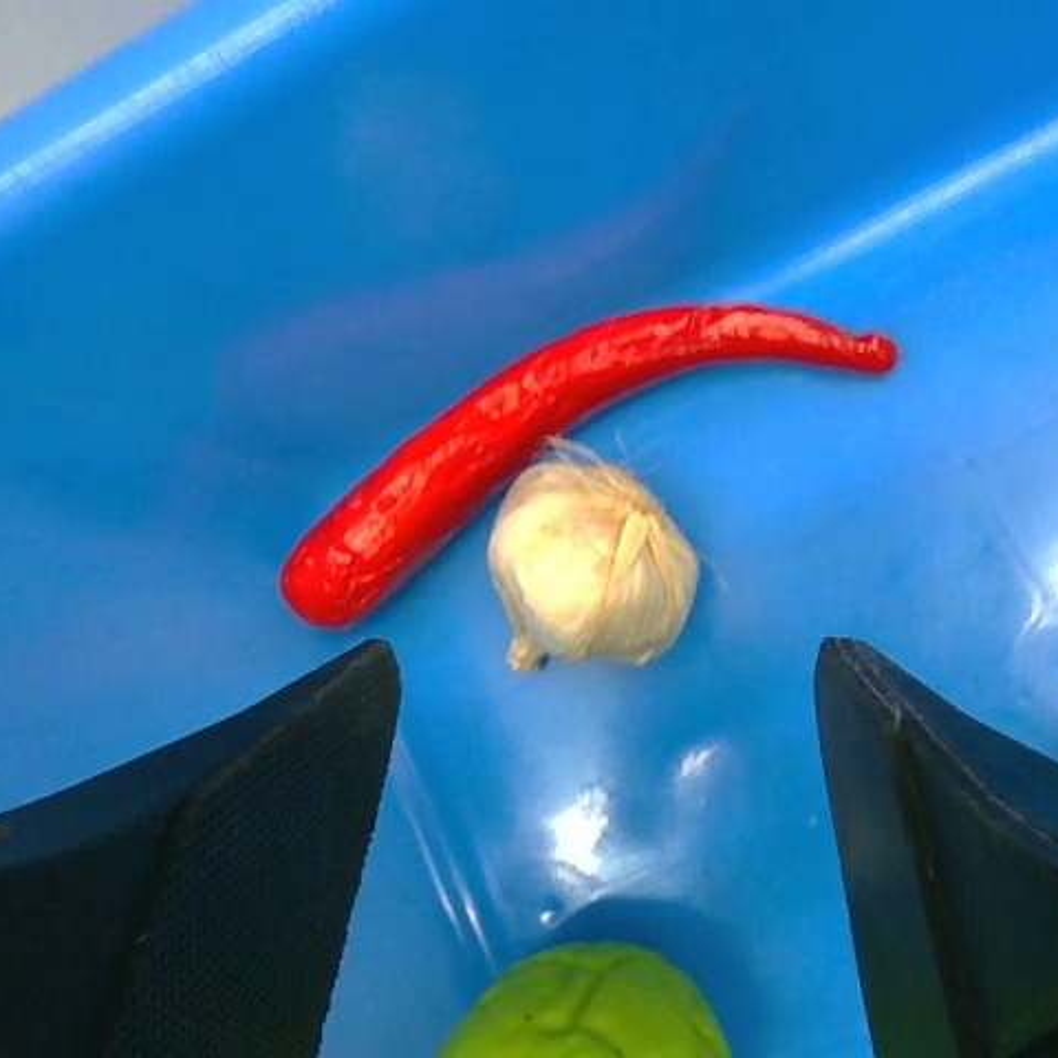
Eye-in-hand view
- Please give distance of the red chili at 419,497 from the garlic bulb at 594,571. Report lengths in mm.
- 56 mm.
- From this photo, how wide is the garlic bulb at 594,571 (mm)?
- 45 mm.
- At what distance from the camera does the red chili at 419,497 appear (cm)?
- 22.9 cm.
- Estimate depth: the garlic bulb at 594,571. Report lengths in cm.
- 19.9 cm.
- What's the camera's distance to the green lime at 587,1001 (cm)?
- 18.8 cm.
